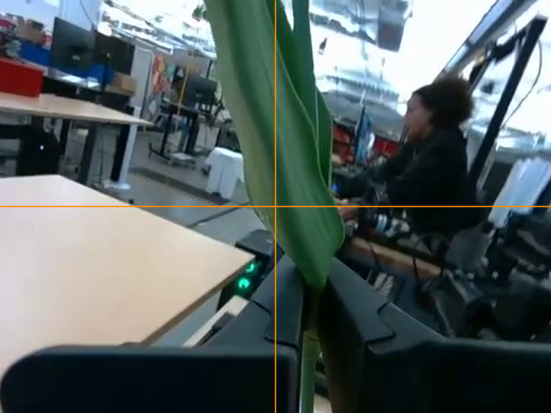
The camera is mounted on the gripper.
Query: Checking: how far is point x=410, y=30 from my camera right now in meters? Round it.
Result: 4.3 m
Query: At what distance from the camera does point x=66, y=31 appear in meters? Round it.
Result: 3.8 m
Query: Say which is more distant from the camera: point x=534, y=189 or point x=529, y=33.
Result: point x=534, y=189
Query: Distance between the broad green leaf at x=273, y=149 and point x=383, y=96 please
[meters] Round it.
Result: 5.1 m
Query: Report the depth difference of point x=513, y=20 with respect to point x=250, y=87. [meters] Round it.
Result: 2.3 m
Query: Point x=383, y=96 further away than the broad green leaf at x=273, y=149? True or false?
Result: true
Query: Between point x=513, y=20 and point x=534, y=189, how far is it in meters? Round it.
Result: 3.0 m
